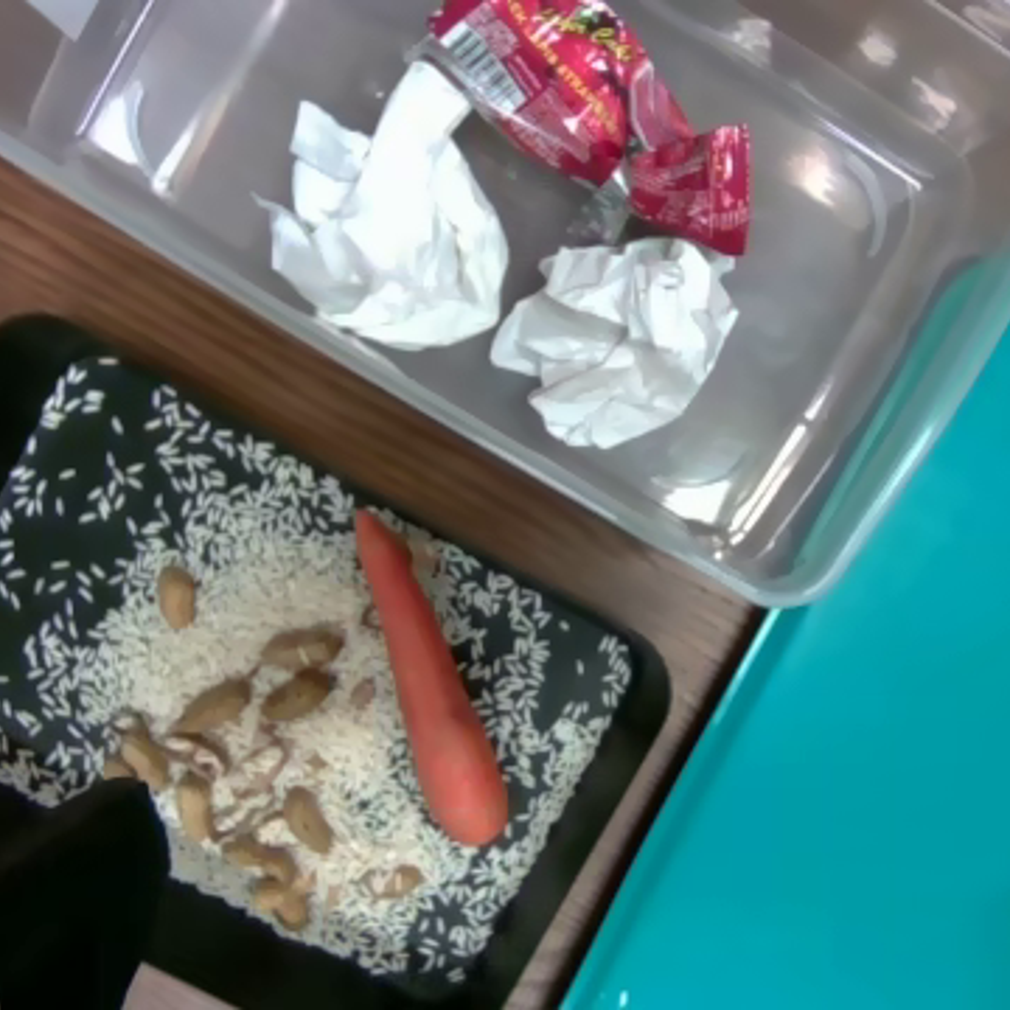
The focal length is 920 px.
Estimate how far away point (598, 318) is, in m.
0.308
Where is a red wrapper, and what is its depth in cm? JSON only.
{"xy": [545, 57], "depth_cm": 31.7}
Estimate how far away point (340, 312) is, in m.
0.291
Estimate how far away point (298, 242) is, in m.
0.292
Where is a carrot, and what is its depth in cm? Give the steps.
Pixel: (458, 758)
Opposite edges: (372, 515), (482, 843)
Size in the image = sqrt((482 - 372)^2 + (843 - 515)^2) = 346 px
True size: about 12.6 cm
Depth = focal length * true size / size in the image = 920 * 12.6 / 346 = 33.5 cm
